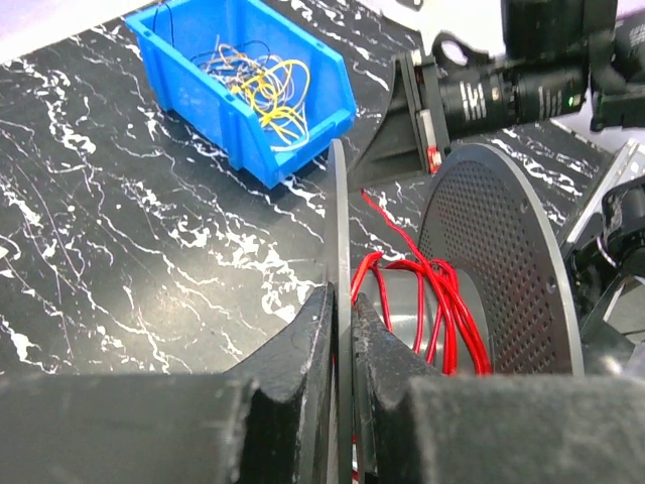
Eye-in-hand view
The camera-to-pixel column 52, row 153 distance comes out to 53.6 centimetres.
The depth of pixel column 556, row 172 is 62.1 centimetres.
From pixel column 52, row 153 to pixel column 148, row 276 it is 21.0 centimetres.
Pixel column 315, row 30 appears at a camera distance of 72.4 centimetres.
